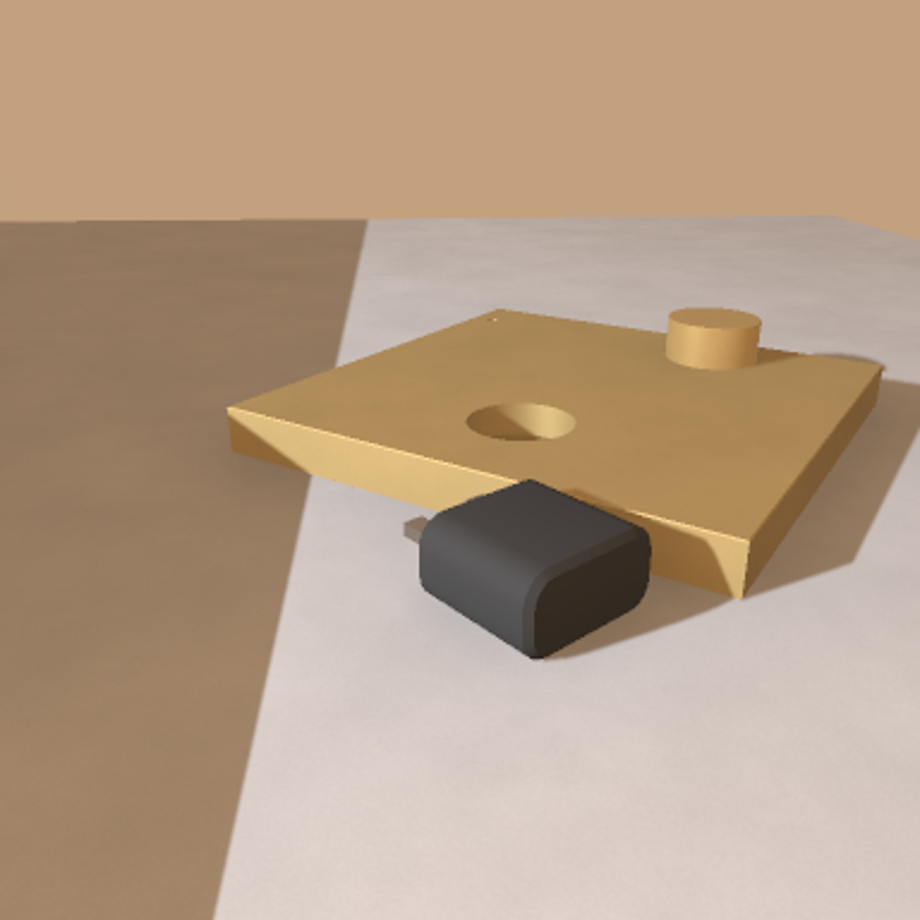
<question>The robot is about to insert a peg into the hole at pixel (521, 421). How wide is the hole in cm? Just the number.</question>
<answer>3.8</answer>
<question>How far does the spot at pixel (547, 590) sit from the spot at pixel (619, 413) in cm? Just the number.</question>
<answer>12.9</answer>
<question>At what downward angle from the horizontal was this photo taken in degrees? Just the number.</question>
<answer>23</answer>
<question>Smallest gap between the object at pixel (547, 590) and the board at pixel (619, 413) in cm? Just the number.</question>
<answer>0.4</answer>
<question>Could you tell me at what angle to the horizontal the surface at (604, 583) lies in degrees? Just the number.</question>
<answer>90</answer>
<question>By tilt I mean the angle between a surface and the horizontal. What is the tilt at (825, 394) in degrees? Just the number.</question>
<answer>0</answer>
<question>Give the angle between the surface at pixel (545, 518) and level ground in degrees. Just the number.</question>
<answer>0</answer>
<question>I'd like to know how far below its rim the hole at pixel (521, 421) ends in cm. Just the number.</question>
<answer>1.2</answer>
